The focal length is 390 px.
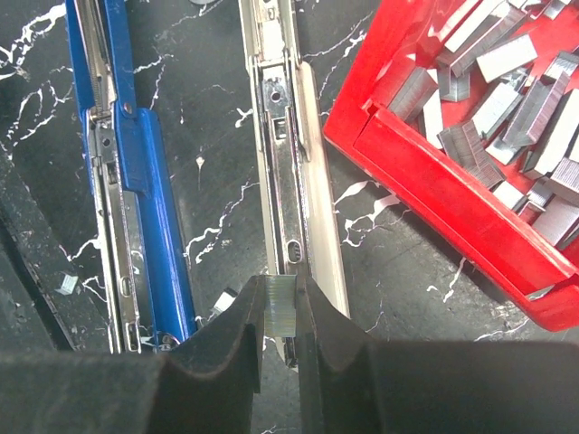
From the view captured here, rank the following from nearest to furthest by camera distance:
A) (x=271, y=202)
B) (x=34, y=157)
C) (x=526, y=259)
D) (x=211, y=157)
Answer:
(x=526, y=259), (x=271, y=202), (x=211, y=157), (x=34, y=157)

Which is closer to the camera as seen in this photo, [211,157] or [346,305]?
[346,305]

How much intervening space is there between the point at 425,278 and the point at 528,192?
0.06m

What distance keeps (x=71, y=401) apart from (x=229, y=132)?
18.4 centimetres

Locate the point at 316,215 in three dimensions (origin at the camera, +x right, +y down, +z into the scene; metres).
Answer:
(0.012, -0.001, 0.181)

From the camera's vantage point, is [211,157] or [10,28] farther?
[10,28]

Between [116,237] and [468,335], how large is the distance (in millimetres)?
172

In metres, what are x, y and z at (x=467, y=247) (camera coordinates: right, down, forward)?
(0.069, 0.012, 0.153)

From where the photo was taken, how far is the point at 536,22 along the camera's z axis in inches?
6.93

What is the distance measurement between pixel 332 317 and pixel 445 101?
0.427 ft

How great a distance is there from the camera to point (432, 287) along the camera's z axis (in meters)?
0.18

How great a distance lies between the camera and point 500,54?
6.65 inches

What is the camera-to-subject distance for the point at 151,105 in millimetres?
217

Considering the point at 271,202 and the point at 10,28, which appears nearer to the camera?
the point at 271,202

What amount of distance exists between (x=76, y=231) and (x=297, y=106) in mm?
147

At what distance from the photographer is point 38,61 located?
23.3 centimetres

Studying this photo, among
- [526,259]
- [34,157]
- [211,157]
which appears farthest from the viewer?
[34,157]

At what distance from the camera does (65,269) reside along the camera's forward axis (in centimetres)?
23.5

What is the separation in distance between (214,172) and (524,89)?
15.2 cm

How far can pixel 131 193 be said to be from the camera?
19.0cm

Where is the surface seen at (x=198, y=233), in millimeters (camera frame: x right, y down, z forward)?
(-48, 9, 208)

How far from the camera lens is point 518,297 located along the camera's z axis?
148mm

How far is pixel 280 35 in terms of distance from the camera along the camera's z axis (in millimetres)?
180
